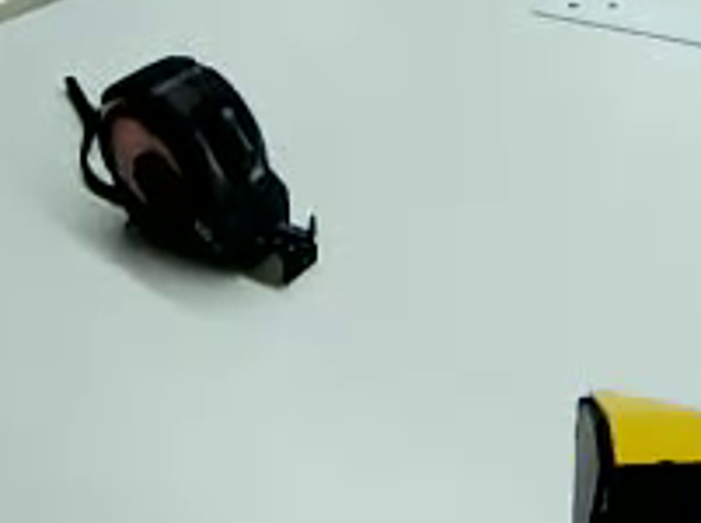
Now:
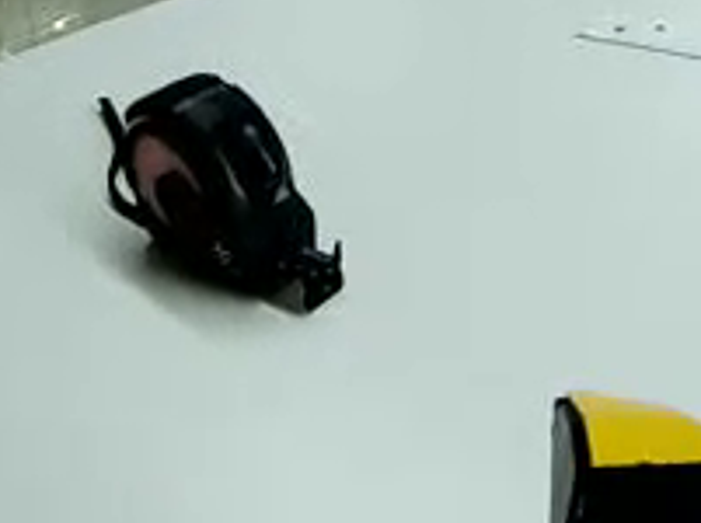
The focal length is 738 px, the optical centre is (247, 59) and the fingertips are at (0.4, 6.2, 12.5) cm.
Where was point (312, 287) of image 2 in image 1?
[289, 261]
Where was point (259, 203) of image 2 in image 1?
[238, 183]
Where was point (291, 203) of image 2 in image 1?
[266, 181]
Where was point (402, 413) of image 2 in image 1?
[386, 385]
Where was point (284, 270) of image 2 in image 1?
[262, 245]
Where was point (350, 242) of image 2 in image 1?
[322, 215]
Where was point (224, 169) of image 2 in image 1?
[204, 150]
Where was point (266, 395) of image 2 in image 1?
[249, 376]
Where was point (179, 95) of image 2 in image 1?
[156, 78]
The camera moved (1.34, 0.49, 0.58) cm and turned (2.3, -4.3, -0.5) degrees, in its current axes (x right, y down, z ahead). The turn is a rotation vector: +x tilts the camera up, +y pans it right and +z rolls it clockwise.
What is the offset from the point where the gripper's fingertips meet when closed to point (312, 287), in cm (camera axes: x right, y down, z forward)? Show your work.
Match in image 1: (289, 261)
Lens distortion: small
Without the rotation = (289, 261) rotated by (-2.3, 4.3, 0.5) degrees = (344, 295)
Parallax in x = 344 - 312 = 32 px
Pixels from centre = 344 - 247 = 97 px
Depth = (focal length * move right - pixels from centre * move ahead) / parallax = (738 * 1.34 - 97 * 0.58) / 32 = (988.92 - 56.26) / 32 = 932.66 / 32 = 29.1 cm
Right of the camera: about 2.7 cm
Down from the camera: about 9.3 cm
From the fingertips = (right, down, depth) - fingertips = (2.7, 9.3, 29.1) - (0.4, 6.2, 12.5) = (2.3, 3.1, 16.6) cm
Between the fingers? no
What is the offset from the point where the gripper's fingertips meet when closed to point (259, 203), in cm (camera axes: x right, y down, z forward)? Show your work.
Match in image 1: (238, 183)
Lens distortion: small
Without the rotation = (238, 183) rotated by (-2.3, 4.3, 0.5) degrees = (292, 214)
Parallax in x = 292 - 259 = 33 px
Pixels from centre = 292 - 247 = 45 px
Depth = (focal length * move right - pixels from centre * move ahead) / parallax = (738 * 1.34 - 45 * 0.58) / 33 = (988.92 - 26.1) / 33 = 962.82 / 33 = 29.2 cm
Right of the camera = (x - centre x) * depth / focal length = (259 - 247) * 29.2 / 738 = 0.5 cm
Down from the camera = (y - centre y) * depth / focal length = (203 - 59) * 29.2 / 738 = 5.7 cm
From the fingertips = (right, down, depth) - fingertips = (0.5, 5.7, 29.2) - (0.4, 6.2, 12.5) = (0.1, -0.5, 16.7) cm
Between the fingers? no
